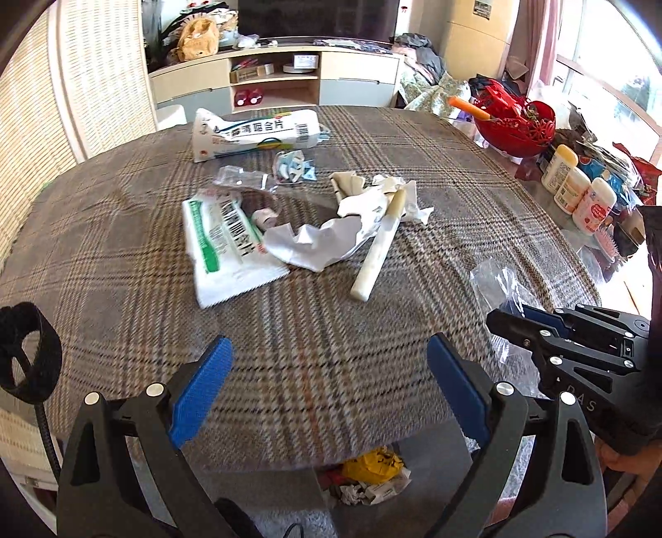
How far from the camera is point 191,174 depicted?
0.890 feet

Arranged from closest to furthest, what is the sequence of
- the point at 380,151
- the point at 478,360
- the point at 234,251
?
the point at 478,360 → the point at 234,251 → the point at 380,151

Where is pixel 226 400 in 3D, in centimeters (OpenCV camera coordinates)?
(-6.4, 8.3, 13.2)

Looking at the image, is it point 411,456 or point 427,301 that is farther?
point 411,456

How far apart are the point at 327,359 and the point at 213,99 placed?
1522 mm

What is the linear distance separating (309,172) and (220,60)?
1.317m

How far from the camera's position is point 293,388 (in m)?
0.142

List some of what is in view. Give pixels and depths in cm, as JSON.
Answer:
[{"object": "bigger white pack", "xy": [257, 133], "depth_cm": 26.9}, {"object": "crumpled white sheet", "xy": [319, 244], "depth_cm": 18.1}, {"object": "cream stick", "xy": [379, 248], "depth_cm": 18.7}, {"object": "green-and-white packet", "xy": [224, 244], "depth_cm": 19.1}]

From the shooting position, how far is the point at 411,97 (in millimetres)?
1257

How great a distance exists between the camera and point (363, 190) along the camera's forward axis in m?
0.202

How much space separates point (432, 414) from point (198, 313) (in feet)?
0.575

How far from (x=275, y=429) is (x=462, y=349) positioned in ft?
0.454

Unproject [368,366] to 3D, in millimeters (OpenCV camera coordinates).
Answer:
(24, 64, 154)

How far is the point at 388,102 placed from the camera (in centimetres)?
132.5

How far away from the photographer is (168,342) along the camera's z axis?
0.490 feet

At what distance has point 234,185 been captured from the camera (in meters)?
0.197

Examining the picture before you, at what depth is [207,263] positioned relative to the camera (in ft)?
0.566

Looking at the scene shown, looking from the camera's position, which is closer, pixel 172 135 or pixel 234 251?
pixel 234 251
